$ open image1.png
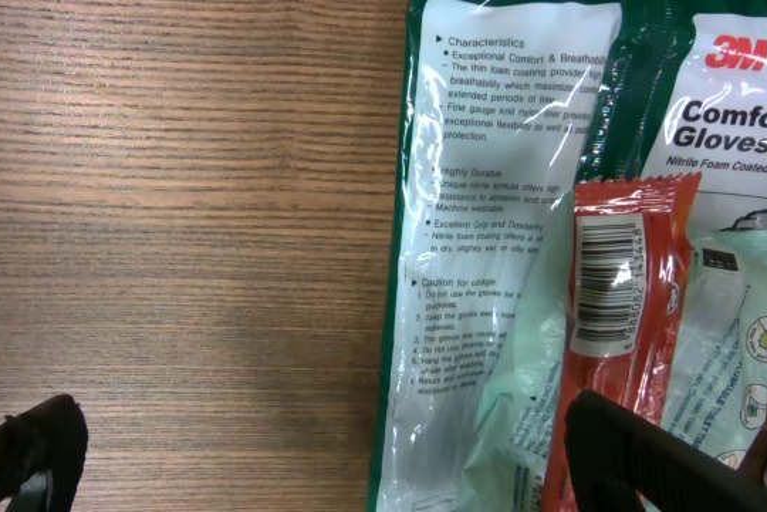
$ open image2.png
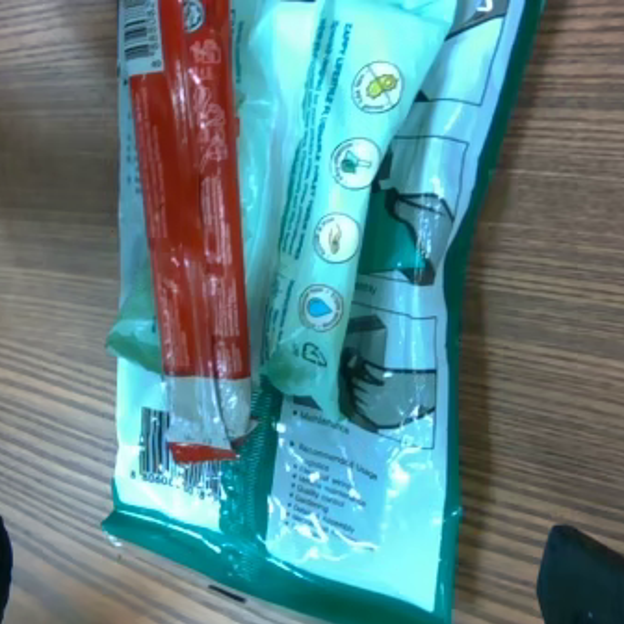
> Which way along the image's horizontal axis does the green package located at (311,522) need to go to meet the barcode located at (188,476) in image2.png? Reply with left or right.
left
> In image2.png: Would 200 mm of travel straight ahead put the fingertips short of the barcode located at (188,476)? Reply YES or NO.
NO
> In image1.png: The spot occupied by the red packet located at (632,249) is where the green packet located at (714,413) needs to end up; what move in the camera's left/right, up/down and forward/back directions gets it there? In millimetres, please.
left: 41 mm, up: 45 mm and back: 26 mm
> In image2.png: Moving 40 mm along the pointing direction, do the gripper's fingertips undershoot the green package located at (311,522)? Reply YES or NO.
YES
